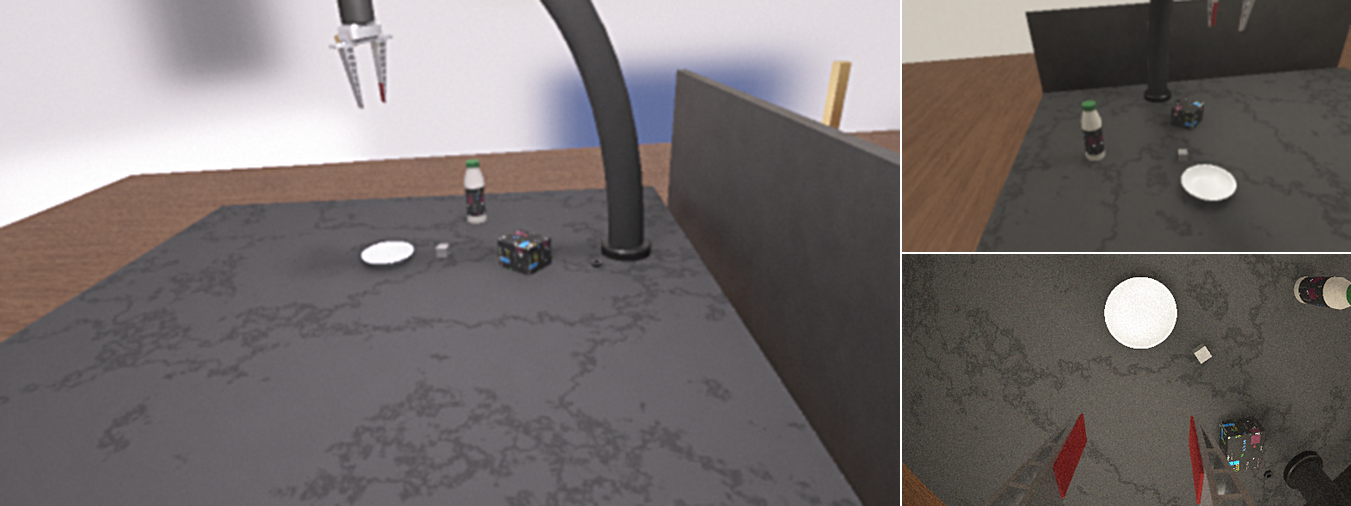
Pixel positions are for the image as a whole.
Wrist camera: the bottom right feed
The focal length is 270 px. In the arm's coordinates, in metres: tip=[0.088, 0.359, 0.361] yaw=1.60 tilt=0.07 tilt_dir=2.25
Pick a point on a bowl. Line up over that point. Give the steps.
Bowl: pixel (1140, 312)
Spot straight below the gripper: (1144, 324)
Error right in the image ≈ -0.005 m
Error up in the image ≈ 0.018 m
Image right, in the arm's axes = (cos(yaw), sin(yaw)) = (cos(1.60), sin(1.60)) = (-0.029, 1.000)
Image up, in the arm's axes = (-sin(yaw), cos(yaw)) = (-1.000, -0.029)
Move = error right · image right + error up · image up = -0.005 · (-0.029, 1.000) + 0.018 · (-1.000, -0.029) = (-0.018, -0.006) m
Goal = tip + move = (0.088, 0.359) + (-0.018, -0.006) = (0.070, 0.353) m
Length of the move = √((-0.018)² + (-0.006)²) = 0.019 m
Lined up to begin with (within 0.02 m)? 0.019 < 0.02, so yes
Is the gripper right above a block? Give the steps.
Block: pixel (1201, 353)
Spot straight below the gripper: (1144, 324)
Error right in the image ≈ 0.083 m
Error up in the image ≈ -0.039 m
Image right, in the arm's axes = (cos(yaw), sin(yaw)) = (cos(1.60), sin(1.60)) = (-0.029, 1.000)
Image up, in the arm's axes = (-sin(yaw), cos(yaw)) = (-1.000, -0.029)
Move = error right · image right + error up · image up = 0.083 · (-0.029, 1.000) + (-0.039) · (-1.000, -0.029) = (0.037, 0.084) m
Goal = tip + move = (0.088, 0.359) + (0.037, 0.084) = (0.125, 0.443) m
Length of the move = √(0.037² + 0.084²) = 0.092 m
Lined up (within 0.02 m)? 0.092 ≥ 0.02, so no
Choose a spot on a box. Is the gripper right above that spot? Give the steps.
Box: pixel (1242, 442)
Spot straight below the gripper: (1144, 324)
Error right in the image ≈ 0.150 m
Error up in the image ≈ -0.175 m
Image right, in the arm's axes = (cos(yaw), sin(yaw)) = (cos(1.60), sin(1.60)) = (-0.029, 1.000)
Image up, in the arm's axes = (-sin(yaw), cos(yaw)) = (-1.000, -0.029)
Move = error right · image right + error up · image up = 0.150 · (-0.029, 1.000) + (-0.175) · (-1.000, -0.029) = (0.171, 0.155) m
Goal = tip + move = (0.088, 0.359) + (0.171, 0.155) = (0.259, 0.514) m
Length of the move = √(0.171² + 0.155²) = 0.231 m
Lined up (within 0.02 m)? 0.231 ≥ 0.02, so no
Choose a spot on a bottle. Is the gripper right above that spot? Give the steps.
Bottle: pixel (1330, 292)
Spot straight below the gripper: (1144, 324)
Error right in the image ≈ 0.241 m
Error up in the image ≈ 0.063 m
Image right, in the arm's axes = (cos(yaw), sin(yaw)) = (cos(1.60), sin(1.60)) = (-0.029, 1.000)
Image up, in the arm's axes = (-sin(yaw), cos(yaw)) = (-1.000, -0.029)
Move = error right · image right + error up · image up = 0.241 · (-0.029, 1.000) + 0.063 · (-1.000, -0.029) = (-0.070, 0.239) m
Goal = tip + move = (0.088, 0.359) + (-0.070, 0.239) = (0.018, 0.598) m
Length of the move = √((-0.070)² + 0.239²) = 0.249 m
Lined up (within 0.02 m)? 0.249 ≥ 0.02, so no
